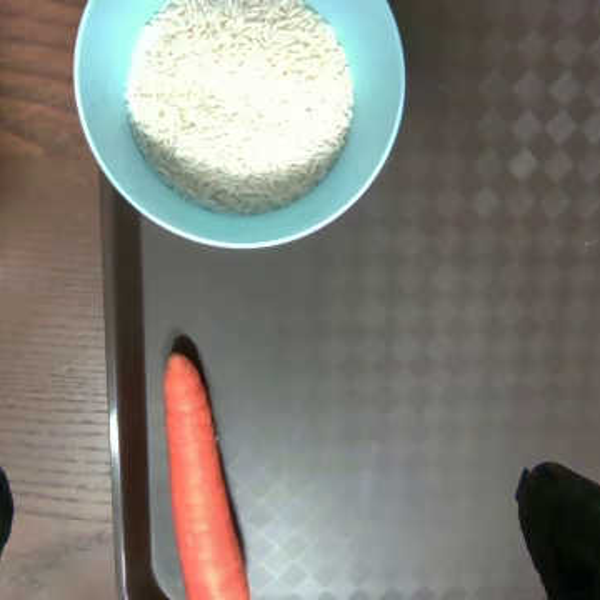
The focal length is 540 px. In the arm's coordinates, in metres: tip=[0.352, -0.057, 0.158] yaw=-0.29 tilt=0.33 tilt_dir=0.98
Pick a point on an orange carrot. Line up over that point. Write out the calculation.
Orange carrot: pixel (207, 542)
Where the gripper would land: (231, 321)
Gap right in the picture ≈ -0.012 m
Gap up in the picture ≈ -0.101 m
Picture right, in the arm's axes = (cos(yaw), sin(yaw)) = (cos(-0.29), sin(-0.29)) = (0.958, -0.286)
Picture up, in the arm's axes = (-sin(yaw), cos(yaw)) = (0.286, 0.958)
Move = gap right × picture right + gap up × picture up = -0.012 × (0.958, -0.286) + (-0.101) × (0.286, 0.958) = (-0.040, -0.093) m
Goal = tip + move = (0.352, -0.057) + (-0.040, -0.093) = (0.312, -0.150) m
Length of the move = √((-0.040)² + (-0.093)²) = 0.101 m
Lined up before moving (within 0.02 m)? 0.101 ≥ 0.02, so no
